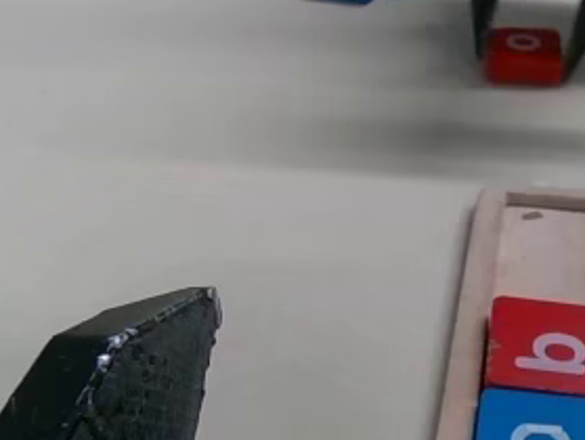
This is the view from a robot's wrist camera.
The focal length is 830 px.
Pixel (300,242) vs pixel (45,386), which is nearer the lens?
pixel (45,386)
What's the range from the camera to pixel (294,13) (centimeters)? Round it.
40 centimeters or so.
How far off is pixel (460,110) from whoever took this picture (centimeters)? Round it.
Close to 32 centimeters.
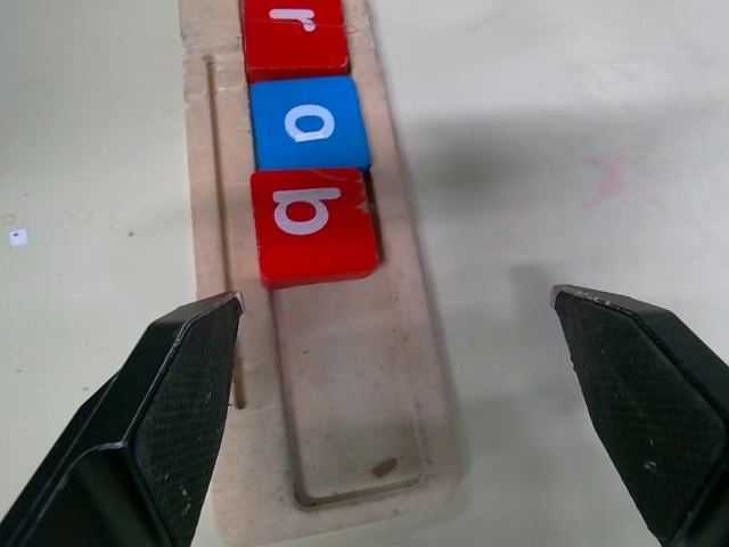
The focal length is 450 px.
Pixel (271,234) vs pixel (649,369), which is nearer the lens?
pixel (649,369)
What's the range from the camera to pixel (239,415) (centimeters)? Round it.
12 centimeters or so.
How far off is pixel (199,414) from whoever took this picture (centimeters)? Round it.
Close to 8 centimeters.
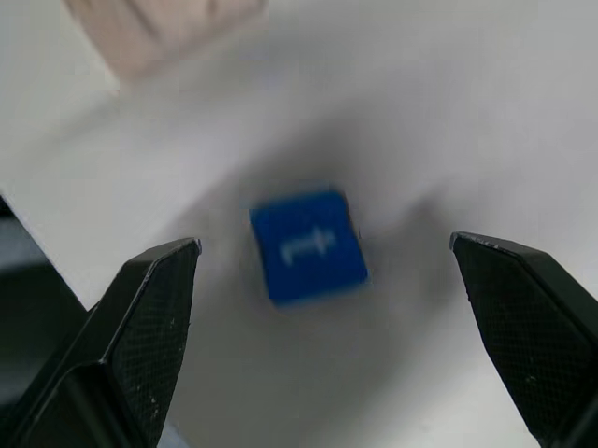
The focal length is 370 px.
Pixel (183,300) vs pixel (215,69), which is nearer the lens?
pixel (183,300)
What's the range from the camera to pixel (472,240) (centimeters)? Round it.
9 centimeters or so.
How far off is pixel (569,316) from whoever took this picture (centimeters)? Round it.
Close to 6 centimeters.
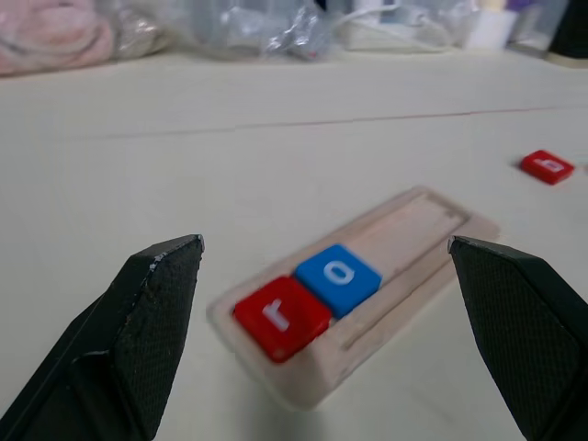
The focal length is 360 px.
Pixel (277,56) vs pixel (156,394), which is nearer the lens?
pixel (156,394)
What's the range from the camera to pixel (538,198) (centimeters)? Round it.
26 centimeters or so.
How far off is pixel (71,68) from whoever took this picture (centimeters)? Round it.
Close to 40 centimeters.
